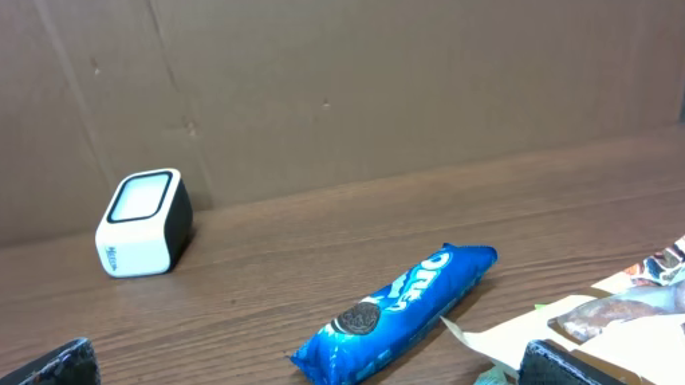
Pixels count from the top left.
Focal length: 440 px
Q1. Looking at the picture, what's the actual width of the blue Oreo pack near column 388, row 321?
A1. ~5.1 centimetres

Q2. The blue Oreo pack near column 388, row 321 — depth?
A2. ~31.6 centimetres

